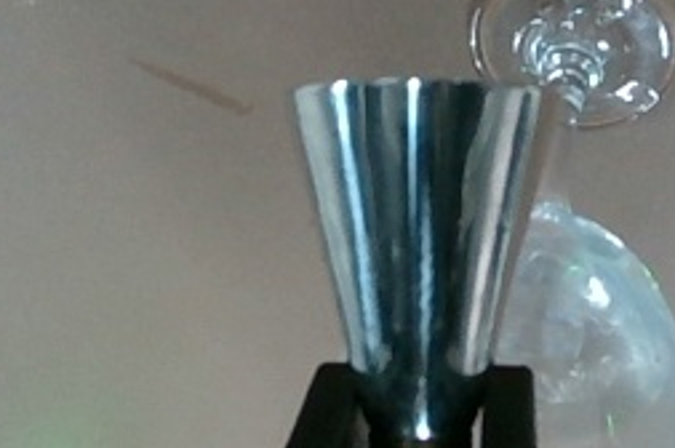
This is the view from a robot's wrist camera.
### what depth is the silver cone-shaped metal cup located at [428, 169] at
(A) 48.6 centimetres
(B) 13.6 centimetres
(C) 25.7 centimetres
B

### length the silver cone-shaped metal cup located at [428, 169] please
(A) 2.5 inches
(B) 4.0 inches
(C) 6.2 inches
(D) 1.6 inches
D

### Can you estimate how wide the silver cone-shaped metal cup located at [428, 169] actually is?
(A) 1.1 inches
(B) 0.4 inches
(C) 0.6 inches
A

